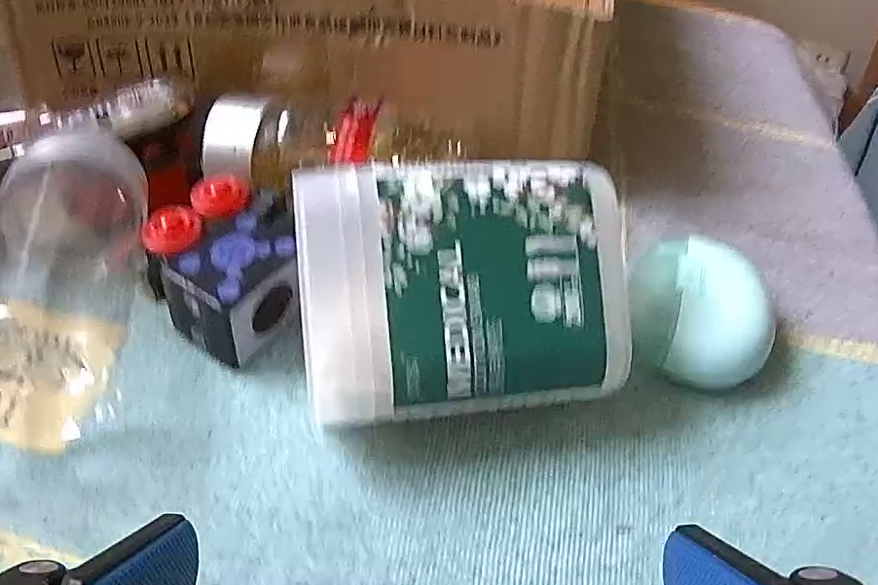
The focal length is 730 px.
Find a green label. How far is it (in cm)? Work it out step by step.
Location: (487, 255)
Endpoints: (483, 168), (502, 395)
Size in pixels = √((502 - 483)² + (395 - 168)²) = 228 px
Real size ≈ 5.7 cm
Depth = focal length × real size / size in pixels = 730 × 5.7 / 228 = 18.2 cm
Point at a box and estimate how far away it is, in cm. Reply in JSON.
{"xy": [459, 4], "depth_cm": 22.1}
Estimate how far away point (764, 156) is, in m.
0.31
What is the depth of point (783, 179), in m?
0.30
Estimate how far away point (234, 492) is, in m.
0.18
